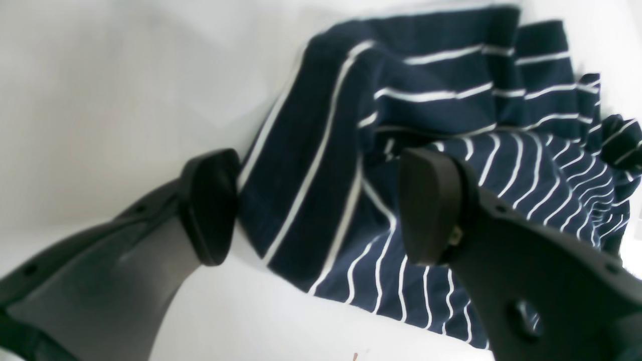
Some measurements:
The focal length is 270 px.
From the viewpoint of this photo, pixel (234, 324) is 134 mm away.
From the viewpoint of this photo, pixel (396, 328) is 200 mm away.
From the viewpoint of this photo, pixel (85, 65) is 91 mm away.
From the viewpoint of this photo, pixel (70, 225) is 96 mm away.
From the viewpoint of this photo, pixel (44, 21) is 84 mm away.
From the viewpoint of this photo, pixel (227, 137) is 117 mm away.
